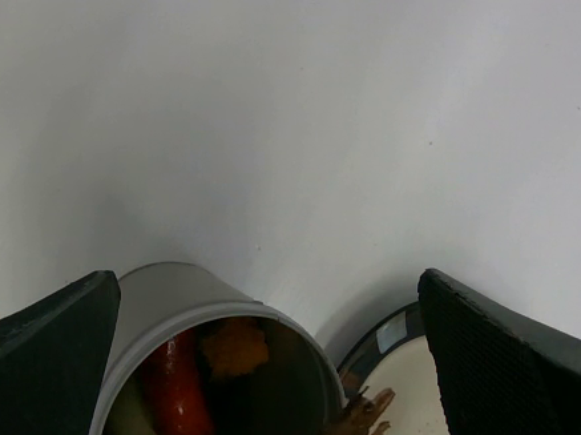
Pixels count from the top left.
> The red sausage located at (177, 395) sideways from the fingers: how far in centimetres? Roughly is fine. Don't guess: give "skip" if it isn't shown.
4 cm left, roughly.
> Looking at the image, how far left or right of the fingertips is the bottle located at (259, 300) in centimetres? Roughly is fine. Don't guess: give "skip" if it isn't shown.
skip
